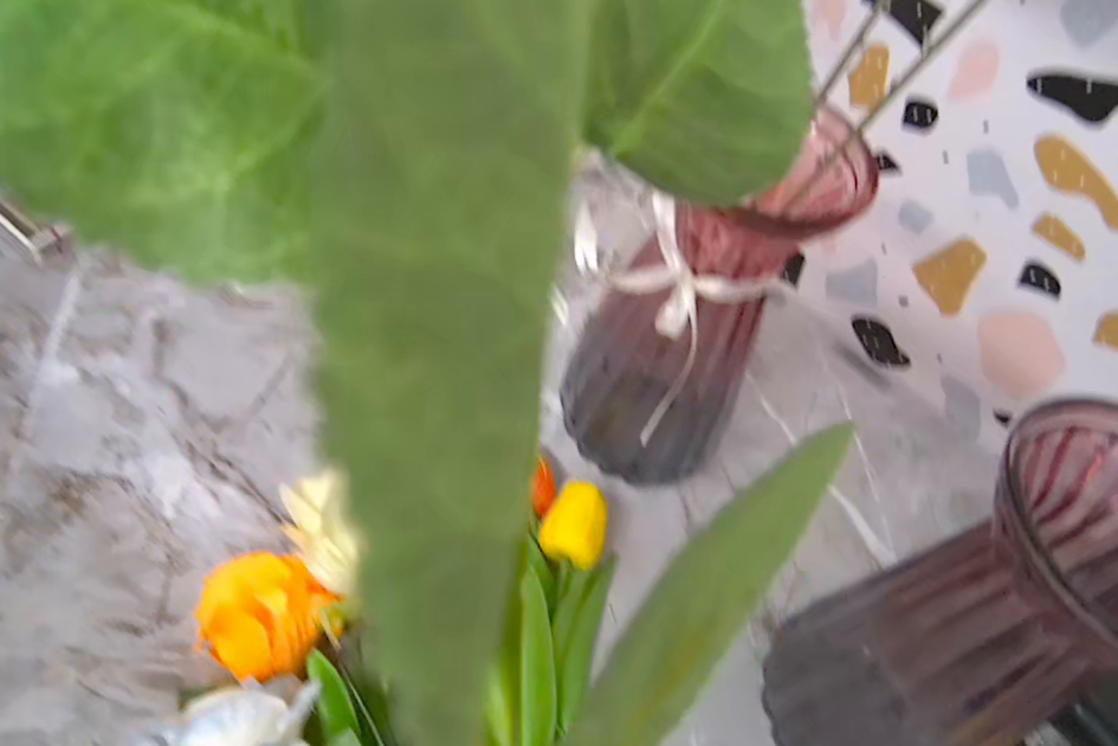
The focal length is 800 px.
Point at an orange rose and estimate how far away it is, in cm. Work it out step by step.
Position in the image: (266, 605)
Opposite edges: (202, 588), (317, 640)
Size in pixels = √((317 - 202)² + (640 - 588)²) = 126 px
Physical size ≈ 5.9 cm
Depth = focal length × physical size / size in pixels = 800 × 5.9 / 126 = 37.5 cm
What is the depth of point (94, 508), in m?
0.45
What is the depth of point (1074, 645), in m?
0.26
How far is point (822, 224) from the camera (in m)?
0.33
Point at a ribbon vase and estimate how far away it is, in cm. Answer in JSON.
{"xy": [660, 354], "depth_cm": 41.2}
